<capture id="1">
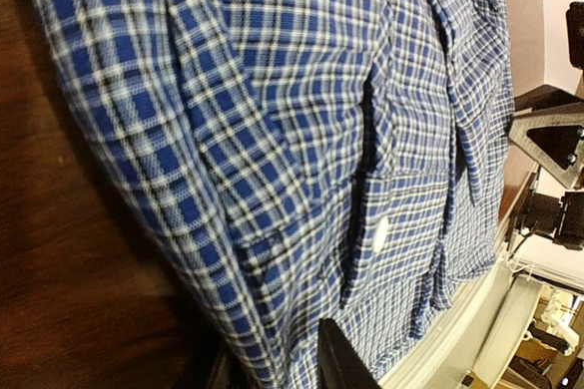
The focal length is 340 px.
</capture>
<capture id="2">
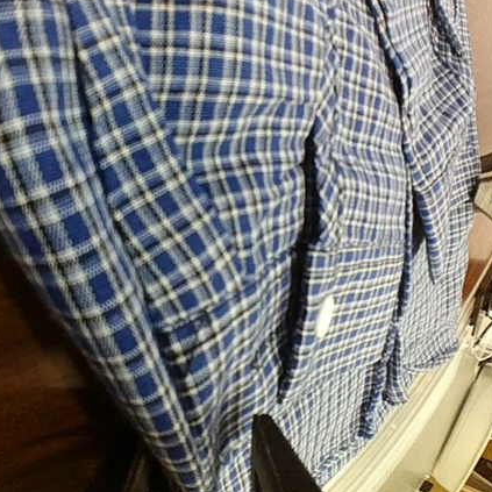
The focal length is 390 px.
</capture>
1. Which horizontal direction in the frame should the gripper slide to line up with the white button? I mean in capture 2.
Right
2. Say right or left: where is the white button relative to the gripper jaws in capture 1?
Right
